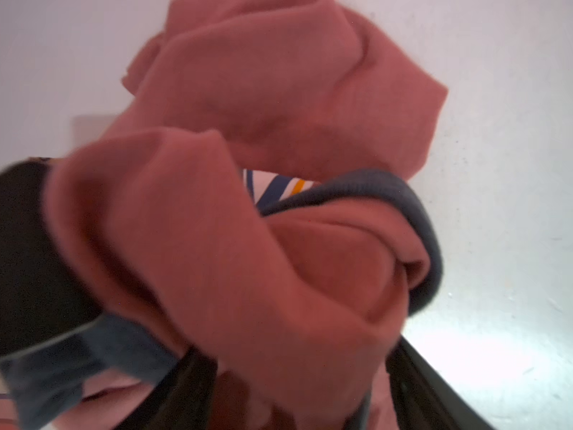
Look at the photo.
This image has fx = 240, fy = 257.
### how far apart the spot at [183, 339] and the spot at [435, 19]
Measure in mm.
Approximately 152 millimetres.

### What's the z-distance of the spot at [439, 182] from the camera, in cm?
About 10.9 centimetres from the camera.

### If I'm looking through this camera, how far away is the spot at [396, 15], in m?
The spot at [396, 15] sits about 0.103 metres away.

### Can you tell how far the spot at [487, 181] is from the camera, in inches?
Roughly 4.1 inches from the viewpoint.

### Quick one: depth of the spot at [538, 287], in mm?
I'd estimate 104 millimetres.

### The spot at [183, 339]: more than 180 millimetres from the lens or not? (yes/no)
No

